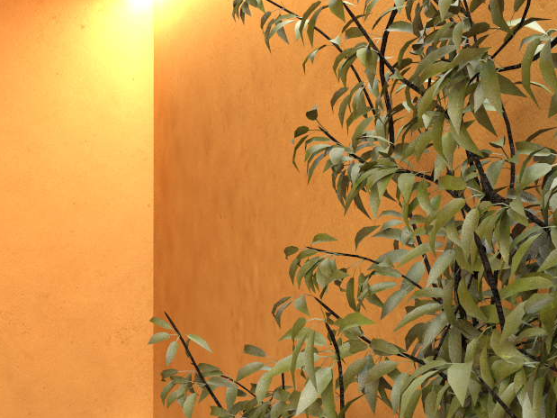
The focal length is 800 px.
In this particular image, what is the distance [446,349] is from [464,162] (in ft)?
1.08

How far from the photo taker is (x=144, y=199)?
180 inches

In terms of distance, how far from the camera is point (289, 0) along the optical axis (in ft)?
8.59

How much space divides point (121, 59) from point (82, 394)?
1.91 metres

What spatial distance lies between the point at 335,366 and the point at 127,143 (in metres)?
2.58

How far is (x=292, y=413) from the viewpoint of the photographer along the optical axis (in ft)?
4.83

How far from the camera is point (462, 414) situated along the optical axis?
3.59ft

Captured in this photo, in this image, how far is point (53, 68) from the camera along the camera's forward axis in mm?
4369

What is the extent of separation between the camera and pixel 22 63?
14.1ft

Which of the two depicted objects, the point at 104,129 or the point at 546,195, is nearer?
the point at 546,195

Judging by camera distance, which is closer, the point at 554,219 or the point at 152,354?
the point at 554,219

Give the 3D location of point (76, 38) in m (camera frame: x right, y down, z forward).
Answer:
(-1.14, -0.96, 4.41)

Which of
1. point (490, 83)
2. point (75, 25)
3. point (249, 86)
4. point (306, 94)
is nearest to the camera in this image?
point (490, 83)

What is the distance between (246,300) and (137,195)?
172 cm

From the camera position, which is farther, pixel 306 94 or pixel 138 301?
pixel 138 301

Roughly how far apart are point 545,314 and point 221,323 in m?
2.42

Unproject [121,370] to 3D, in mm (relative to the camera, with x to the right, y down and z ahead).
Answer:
(-901, 930, 4554)

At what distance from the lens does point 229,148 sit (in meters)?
3.22

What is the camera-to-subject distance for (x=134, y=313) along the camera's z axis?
4574 mm

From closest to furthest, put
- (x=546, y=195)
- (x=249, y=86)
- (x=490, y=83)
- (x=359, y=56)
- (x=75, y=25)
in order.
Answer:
(x=546, y=195) → (x=490, y=83) → (x=359, y=56) → (x=249, y=86) → (x=75, y=25)

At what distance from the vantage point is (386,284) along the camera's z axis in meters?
1.51

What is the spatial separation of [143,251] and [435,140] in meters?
3.59

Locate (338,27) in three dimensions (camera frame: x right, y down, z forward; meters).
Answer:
(0.17, -0.51, 2.27)
